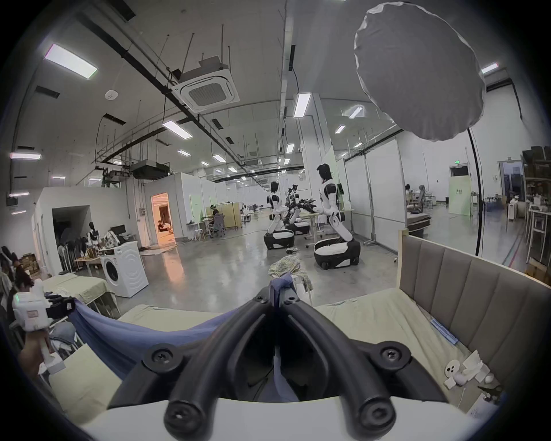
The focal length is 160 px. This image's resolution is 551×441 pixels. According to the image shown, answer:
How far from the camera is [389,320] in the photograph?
0.58m

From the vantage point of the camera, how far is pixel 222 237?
6.45 m

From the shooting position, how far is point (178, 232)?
6679mm

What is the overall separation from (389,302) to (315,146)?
232.20 inches

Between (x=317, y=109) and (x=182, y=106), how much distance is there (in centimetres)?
485.3

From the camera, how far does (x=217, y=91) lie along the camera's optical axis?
7.271 feet

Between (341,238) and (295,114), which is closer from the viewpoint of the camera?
(341,238)

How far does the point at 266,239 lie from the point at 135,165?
597.3cm

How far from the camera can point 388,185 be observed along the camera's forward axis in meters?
2.21

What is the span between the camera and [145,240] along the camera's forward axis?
6066 millimetres

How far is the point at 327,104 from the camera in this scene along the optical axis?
5702mm

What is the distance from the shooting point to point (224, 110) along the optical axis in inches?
216.84

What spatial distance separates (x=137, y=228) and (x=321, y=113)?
361.37 inches

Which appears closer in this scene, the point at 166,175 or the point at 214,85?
the point at 214,85

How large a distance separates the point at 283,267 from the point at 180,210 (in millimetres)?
6813

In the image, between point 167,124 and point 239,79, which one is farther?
point 239,79

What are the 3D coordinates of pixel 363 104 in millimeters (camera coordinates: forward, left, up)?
(5593, -4077, 5418)

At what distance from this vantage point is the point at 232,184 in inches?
315.47

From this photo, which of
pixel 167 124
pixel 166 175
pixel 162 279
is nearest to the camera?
pixel 162 279

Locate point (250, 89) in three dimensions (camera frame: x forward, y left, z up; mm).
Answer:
(4447, 874, 4582)

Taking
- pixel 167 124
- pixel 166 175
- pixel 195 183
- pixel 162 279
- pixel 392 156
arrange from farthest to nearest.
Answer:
pixel 195 183 > pixel 166 175 > pixel 167 124 > pixel 162 279 > pixel 392 156

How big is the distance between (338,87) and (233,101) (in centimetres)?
456.9

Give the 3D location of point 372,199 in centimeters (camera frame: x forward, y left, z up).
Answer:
(282.6, -188.5, 42.1)
